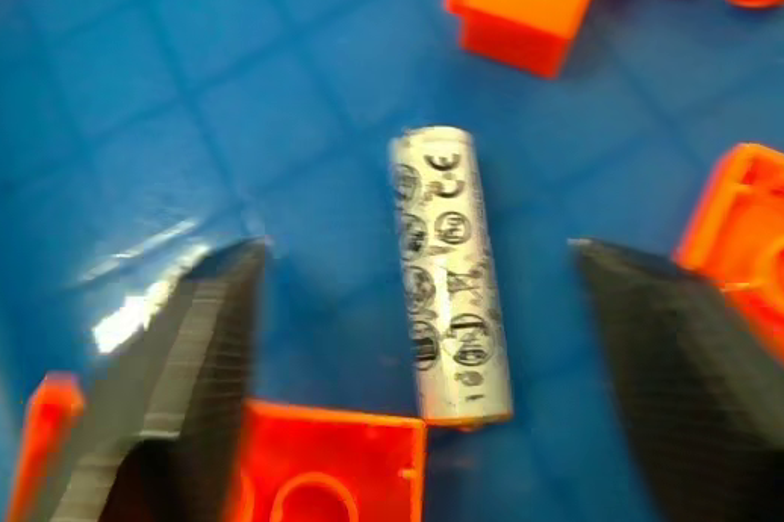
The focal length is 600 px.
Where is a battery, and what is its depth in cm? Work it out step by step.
Location: (444, 232)
Edge pixels: (430, 127), (468, 425)
Size in the image = √((468 - 430)² + (425 - 127)²) = 300 px
Actual size ≈ 5.3 cm
Depth = focal length × actual size / size in the image = 600 × 5.3 / 300 = 10.6 cm
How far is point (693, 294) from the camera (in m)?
0.07
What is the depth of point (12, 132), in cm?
13.2
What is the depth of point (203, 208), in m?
0.12
